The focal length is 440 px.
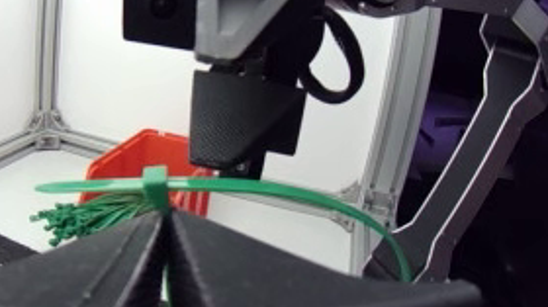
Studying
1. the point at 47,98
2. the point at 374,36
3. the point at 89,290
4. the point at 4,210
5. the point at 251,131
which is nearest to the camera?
the point at 89,290

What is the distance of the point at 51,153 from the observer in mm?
875

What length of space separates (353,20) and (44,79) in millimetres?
657

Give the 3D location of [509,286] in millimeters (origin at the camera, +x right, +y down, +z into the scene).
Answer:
(581, 325, 930)

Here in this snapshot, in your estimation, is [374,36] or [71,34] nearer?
[374,36]

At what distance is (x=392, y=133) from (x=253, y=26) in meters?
0.689

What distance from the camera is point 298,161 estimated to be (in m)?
0.864

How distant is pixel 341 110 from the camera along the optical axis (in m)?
0.819

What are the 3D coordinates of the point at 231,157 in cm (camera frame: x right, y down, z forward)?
(-1.5, 0.1, 15.6)

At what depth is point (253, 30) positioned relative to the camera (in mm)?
121

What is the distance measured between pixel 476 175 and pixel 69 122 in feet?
2.752

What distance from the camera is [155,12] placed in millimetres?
204

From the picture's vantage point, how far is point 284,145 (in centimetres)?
18.9

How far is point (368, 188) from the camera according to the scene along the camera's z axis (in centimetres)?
81.3

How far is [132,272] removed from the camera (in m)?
0.061

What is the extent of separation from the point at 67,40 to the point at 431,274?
82.7 centimetres

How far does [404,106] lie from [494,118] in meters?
0.353

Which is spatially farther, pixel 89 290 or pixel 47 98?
pixel 47 98

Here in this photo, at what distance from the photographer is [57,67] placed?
879 mm

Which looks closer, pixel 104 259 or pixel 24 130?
pixel 104 259

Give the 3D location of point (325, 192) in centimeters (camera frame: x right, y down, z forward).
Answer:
(10.3, 7.7, 87.0)

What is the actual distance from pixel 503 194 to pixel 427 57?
733 mm

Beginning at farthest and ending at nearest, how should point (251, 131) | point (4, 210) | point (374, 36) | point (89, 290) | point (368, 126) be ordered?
1. point (368, 126)
2. point (374, 36)
3. point (4, 210)
4. point (251, 131)
5. point (89, 290)
